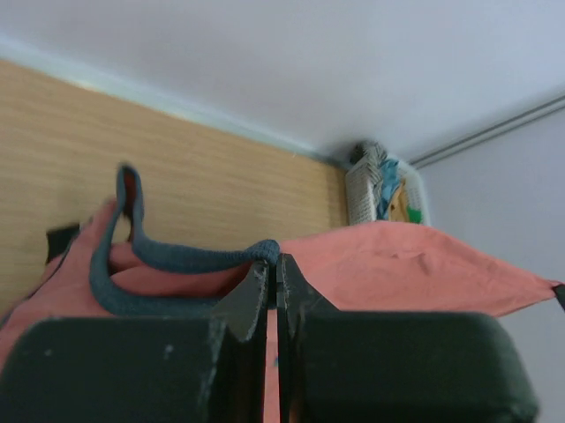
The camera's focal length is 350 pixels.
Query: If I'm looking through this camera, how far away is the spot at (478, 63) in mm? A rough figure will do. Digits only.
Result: 635
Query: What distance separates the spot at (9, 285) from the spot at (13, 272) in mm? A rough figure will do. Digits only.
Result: 16
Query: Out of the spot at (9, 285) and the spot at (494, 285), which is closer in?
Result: spot at (494, 285)
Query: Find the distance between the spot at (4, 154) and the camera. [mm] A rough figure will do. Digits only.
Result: 462
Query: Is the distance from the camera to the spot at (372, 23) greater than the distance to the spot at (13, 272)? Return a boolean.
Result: true
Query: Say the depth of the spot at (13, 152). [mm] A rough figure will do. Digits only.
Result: 469
